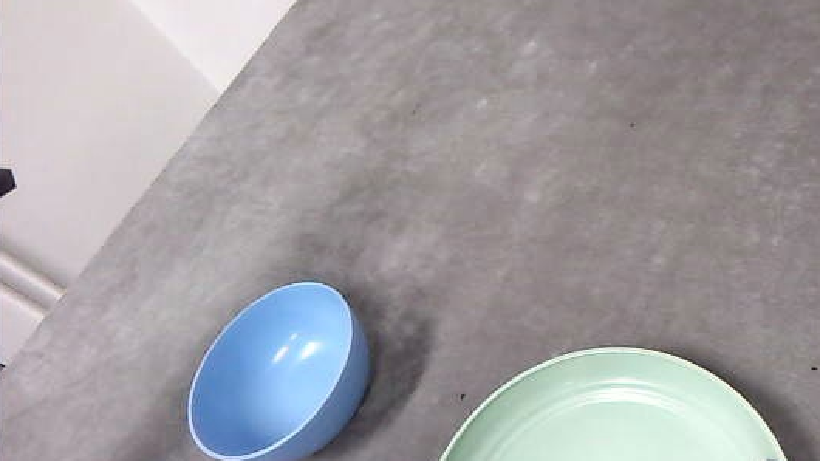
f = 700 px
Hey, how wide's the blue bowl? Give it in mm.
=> approximately 132 mm
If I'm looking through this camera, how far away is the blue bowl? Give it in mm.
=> approximately 531 mm
